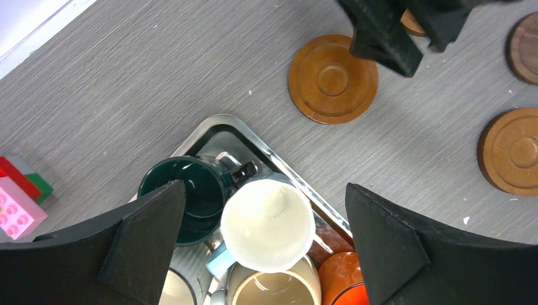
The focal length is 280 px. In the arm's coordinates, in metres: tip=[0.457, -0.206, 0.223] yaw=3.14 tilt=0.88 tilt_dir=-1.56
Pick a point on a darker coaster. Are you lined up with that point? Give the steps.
Darker coaster: pixel (523, 40)
Where the gripper would land if lowered vertically: (268, 175)
Offset right in the image ≈ 0.310 m
Offset up in the image ≈ 0.156 m
Image right, in the arm's axes = (cos(yaw), sin(yaw)) = (cos(3.14), sin(3.14)) = (-1.000, 0.002)
Image up, in the arm's axes = (-sin(yaw), cos(yaw)) = (-0.002, -1.000)
Move = offset right * image right + offset up * image up = 0.310 * (-1.000, 0.002) + 0.156 * (-0.002, -1.000) = (-0.310, -0.155) m
Goal = tip + move = (0.457, -0.206) + (-0.310, -0.155) = (0.147, -0.361) m
Distance to move = sqrt((-0.310)^2 + (-0.155)^2) = 0.347 m
Lined up (within 0.02 m)? 0.347 >= 0.02, so no
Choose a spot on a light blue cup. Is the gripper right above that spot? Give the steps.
Light blue cup: pixel (268, 225)
Where the gripper would land if lowered vertically: (268, 175)
Offset right in the image ≈ -0.001 m
Offset up in the image ≈ -0.048 m
Image right, in the arm's axes = (cos(yaw), sin(yaw)) = (cos(3.14), sin(3.14)) = (-1.000, 0.002)
Image up, in the arm's axes = (-sin(yaw), cos(yaw)) = (-0.002, -1.000)
Move = offset right * image right + offset up * image up = -0.001 * (-1.000, 0.002) + (-0.048) * (-0.002, -1.000) = (0.001, 0.048) m
Goal = tip + move = (0.457, -0.206) + (0.001, 0.048) = (0.458, -0.158) m
Distance to move = sqrt(0.001^2 + 0.048^2) = 0.048 m
Lined up (within 0.02 m)? 0.048 >= 0.02, so no
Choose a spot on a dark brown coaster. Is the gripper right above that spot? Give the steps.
Dark brown coaster: pixel (509, 139)
Where the gripper would land if lowered vertically: (268, 175)
Offset right in the image ≈ 0.296 m
Offset up in the image ≈ 0.037 m
Image right, in the arm's axes = (cos(yaw), sin(yaw)) = (cos(3.14), sin(3.14)) = (-1.000, 0.002)
Image up, in the arm's axes = (-sin(yaw), cos(yaw)) = (-0.002, -1.000)
Move = offset right * image right + offset up * image up = 0.296 * (-1.000, 0.002) + 0.037 * (-0.002, -1.000) = (-0.296, -0.036) m
Goal = tip + move = (0.457, -0.206) + (-0.296, -0.036) = (0.161, -0.242) m
Distance to move = sqrt((-0.296)^2 + (-0.036)^2) = 0.298 m
Lined up (within 0.02 m)? 0.298 >= 0.02, so no
